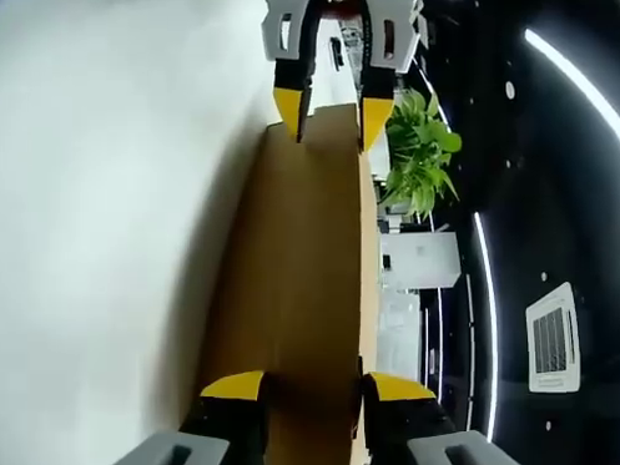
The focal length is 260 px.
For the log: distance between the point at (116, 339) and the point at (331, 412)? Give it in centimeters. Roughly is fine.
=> 10cm
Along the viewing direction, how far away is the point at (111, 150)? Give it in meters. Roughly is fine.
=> 0.09m
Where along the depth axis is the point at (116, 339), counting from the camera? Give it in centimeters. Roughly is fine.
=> 9cm
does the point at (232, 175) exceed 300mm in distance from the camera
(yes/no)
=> no
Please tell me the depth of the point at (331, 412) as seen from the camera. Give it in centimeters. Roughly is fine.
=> 10cm
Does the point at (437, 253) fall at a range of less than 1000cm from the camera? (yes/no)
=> yes
